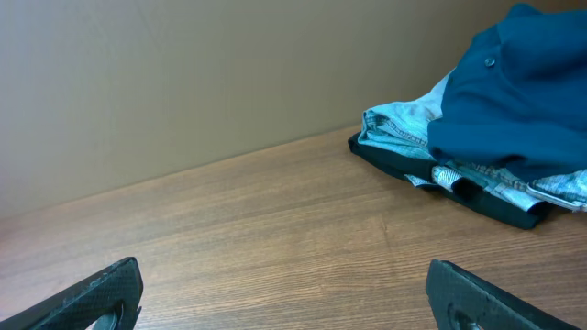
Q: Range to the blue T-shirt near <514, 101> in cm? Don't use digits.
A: twenty-eight centimetres
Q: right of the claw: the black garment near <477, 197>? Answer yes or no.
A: yes
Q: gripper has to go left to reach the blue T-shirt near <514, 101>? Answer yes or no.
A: no
